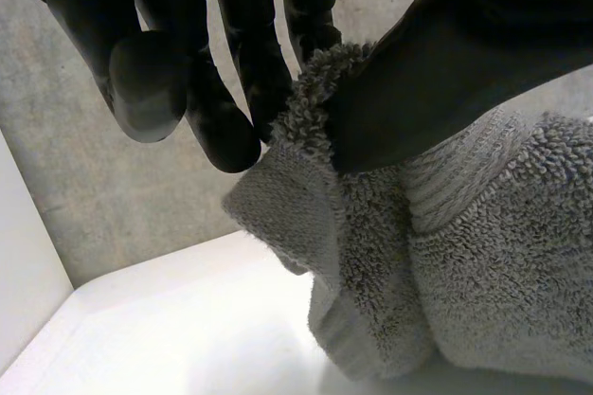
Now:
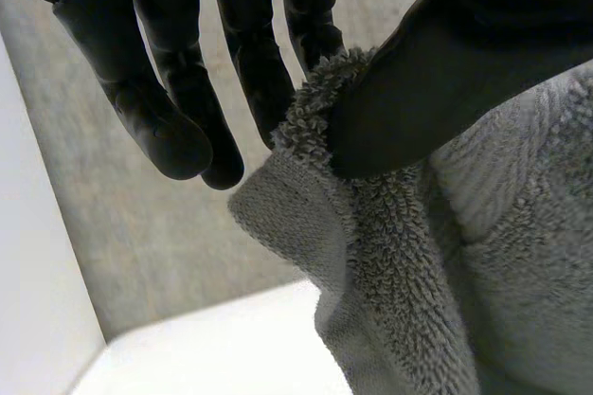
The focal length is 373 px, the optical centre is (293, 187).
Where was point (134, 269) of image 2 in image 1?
[98, 215]
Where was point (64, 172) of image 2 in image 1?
[13, 115]
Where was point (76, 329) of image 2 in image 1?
[40, 274]
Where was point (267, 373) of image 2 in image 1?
[232, 300]
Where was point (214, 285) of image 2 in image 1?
[182, 228]
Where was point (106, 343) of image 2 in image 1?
[74, 289]
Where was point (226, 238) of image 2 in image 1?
[192, 180]
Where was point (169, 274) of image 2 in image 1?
[134, 218]
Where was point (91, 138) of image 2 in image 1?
[39, 78]
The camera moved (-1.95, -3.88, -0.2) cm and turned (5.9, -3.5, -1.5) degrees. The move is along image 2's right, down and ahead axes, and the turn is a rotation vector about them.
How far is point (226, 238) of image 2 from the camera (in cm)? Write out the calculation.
In image 1: (192, 180)
Lens distortion: small
Corrected for the turn = (192, 180) rotated by (-5.9, 3.5, 1.5) degrees = (216, 216)
Parallax in y = 216 − 238 = -22 px
Pixels from centre = 216 − 187 = 29 px
Depth = (focal length × move down − pixels from centre × move ahead) ÷ parallax = (373 × (-3.88) − 29 × (-0.2)) ÷ (-22) = (-1447.24 − (-5.8)) ÷ (-22) = -1441.44 ÷ (-22) = 65.5 cm
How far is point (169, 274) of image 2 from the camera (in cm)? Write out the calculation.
In image 1: (134, 218)
Lens distortion: small
Corrected for the turn = (134, 218) rotated by (-5.9, 3.5, 1.5) degrees = (157, 252)
Parallax in y = 252 − 274 = -22 px
Pixels from centre = 252 − 187 = 65 px
Depth = (focal length × move down − pixels from centre × move ahead) ÷ parallax = (373 × (-3.88) − 65 × (-0.2)) ÷ (-22) = (-1447.24 − (-13)) ÷ (-22) = -1434.24 ÷ (-22) = 65.2 cm
